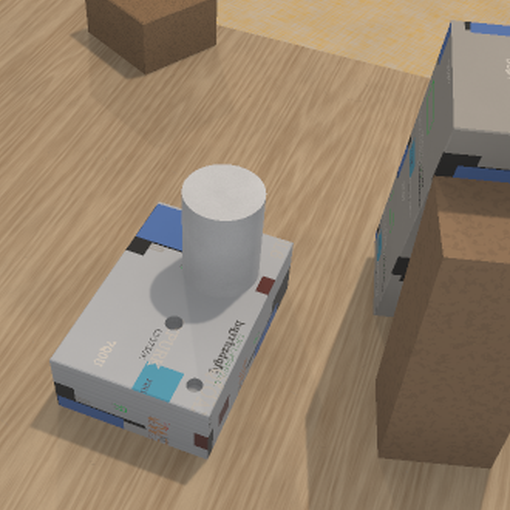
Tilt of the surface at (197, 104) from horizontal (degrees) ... 0
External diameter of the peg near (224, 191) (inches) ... 1.4
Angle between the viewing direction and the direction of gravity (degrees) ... 44
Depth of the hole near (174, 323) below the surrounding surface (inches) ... 0.3
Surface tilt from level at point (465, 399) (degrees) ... 90
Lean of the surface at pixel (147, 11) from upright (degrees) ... 89
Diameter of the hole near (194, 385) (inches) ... 0.3
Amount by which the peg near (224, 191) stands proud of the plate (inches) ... 1.8
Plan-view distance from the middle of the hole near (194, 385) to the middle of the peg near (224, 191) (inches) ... 2.5
